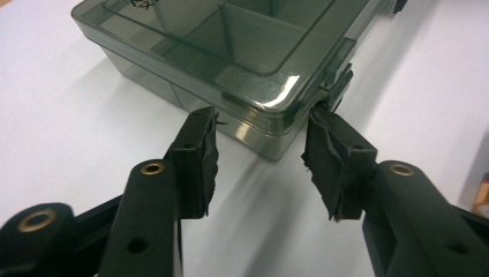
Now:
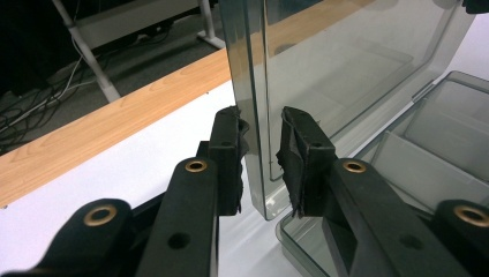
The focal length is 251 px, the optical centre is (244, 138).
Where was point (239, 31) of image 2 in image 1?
moved
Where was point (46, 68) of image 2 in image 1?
out of view
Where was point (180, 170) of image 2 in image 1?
on the gripper
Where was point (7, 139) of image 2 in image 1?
out of view
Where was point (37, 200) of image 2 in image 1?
out of view
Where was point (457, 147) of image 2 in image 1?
out of view
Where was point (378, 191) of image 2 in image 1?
on the gripper
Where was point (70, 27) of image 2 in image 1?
out of view
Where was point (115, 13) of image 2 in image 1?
out of view
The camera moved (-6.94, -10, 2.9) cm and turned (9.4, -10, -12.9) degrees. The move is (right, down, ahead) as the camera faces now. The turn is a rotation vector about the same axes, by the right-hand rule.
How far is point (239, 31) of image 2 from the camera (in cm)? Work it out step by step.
Same point in image 1: it moved, so can't triangulate
Depth ≈ 8.3 cm
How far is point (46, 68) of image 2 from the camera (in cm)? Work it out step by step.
Same point in image 1: out of view, so can't triangulate
Depth ≈ 155.6 cm
